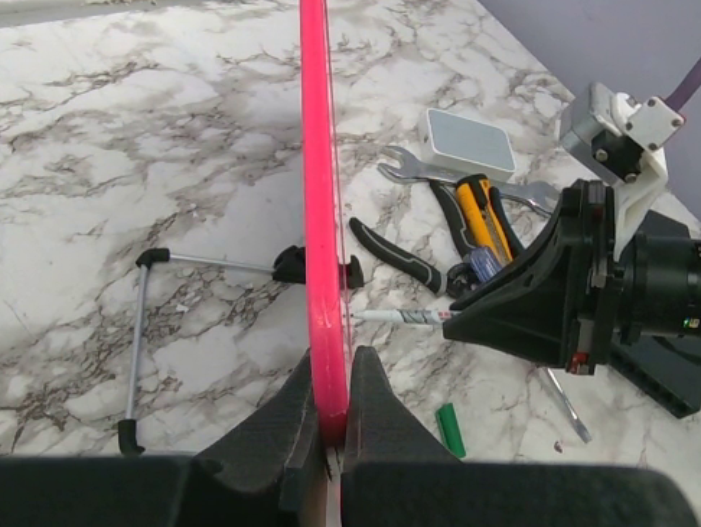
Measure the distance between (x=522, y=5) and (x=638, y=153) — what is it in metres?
0.680

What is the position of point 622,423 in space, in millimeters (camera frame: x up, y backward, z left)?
(-144, -494, -245)

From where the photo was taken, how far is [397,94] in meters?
0.646

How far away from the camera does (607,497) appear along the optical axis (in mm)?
32

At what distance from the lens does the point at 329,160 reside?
0.383 ft

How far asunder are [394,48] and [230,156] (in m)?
0.300

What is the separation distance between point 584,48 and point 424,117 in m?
0.345

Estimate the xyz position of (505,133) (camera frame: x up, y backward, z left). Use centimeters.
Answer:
(14.7, -64.2, -17.6)

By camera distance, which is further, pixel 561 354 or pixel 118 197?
pixel 118 197

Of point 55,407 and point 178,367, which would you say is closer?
point 55,407

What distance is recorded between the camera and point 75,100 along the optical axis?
18.88 inches

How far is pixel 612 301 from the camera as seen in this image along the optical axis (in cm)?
28.8

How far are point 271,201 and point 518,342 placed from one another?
0.807ft

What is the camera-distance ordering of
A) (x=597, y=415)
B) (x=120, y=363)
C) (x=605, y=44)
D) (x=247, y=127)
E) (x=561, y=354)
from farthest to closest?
(x=605, y=44) > (x=247, y=127) > (x=597, y=415) > (x=120, y=363) > (x=561, y=354)

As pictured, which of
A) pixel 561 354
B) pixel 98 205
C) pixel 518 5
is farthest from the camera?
pixel 518 5

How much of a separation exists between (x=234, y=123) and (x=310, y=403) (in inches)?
18.32

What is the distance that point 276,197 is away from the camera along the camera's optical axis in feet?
1.635

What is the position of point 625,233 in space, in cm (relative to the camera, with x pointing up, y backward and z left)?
(1.5, -27.9, -13.8)

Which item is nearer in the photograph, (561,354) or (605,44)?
(561,354)

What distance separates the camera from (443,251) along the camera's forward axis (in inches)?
20.99

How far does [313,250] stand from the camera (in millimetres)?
104

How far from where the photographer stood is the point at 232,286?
43.4cm

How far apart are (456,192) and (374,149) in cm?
9.4
